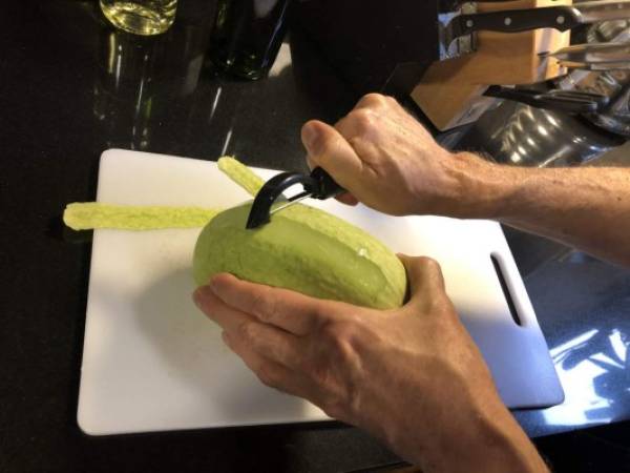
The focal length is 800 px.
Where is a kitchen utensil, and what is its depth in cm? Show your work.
Position in the image: (191, 351)
Edge pixels: (86, 309), (531, 309)
Size in the image = 531 - 86 = 445 px
Real size ≈ 37.2 cm
Distance from the camera = focal length * real size / size in the image = 800 * 37.2 / 445 = 66.9 cm
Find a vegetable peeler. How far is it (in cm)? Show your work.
Position in the image: (281, 184)
Edge pixels: (250, 210), (331, 177)
Size in the image = sqrt((331 - 250)^2 + (210 - 177)^2) = 87 px
Real size ≈ 6.6 cm
Distance from the camera = focal length * real size / size in the image = 800 * 6.6 / 87 = 60.7 cm
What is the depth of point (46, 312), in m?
0.622
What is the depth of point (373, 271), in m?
0.620
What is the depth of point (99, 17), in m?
0.805
